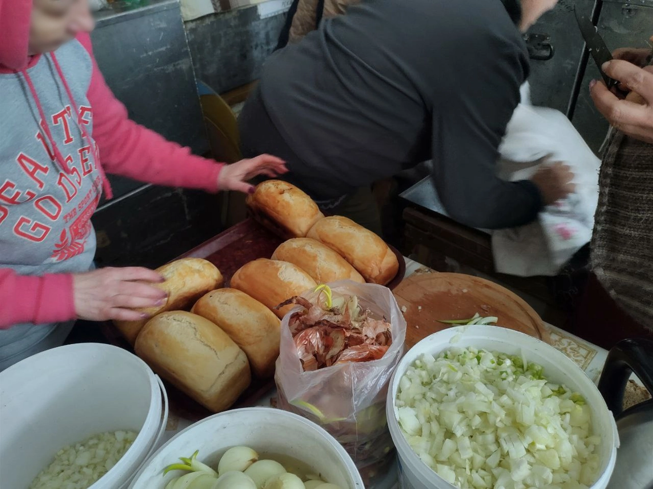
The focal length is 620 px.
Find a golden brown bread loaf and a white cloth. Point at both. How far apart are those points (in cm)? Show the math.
Golden brown bread loaf: at (195, 357), depth ≈ 96.3 cm
White cloth: at (557, 218), depth ≈ 146.4 cm
Offset in the image plane ≈ 78.0 cm
Depth offset = 146.4 − 96.3 = 50.1 cm
Distance = √(offset in the image plane² + depth offset²) = √(78.0² + 50.1²) = 92.7 cm
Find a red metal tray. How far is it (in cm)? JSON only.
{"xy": [227, 263], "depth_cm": 125.6}
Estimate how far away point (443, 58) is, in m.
1.27
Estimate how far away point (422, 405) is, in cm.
86.9
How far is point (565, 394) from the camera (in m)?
0.89
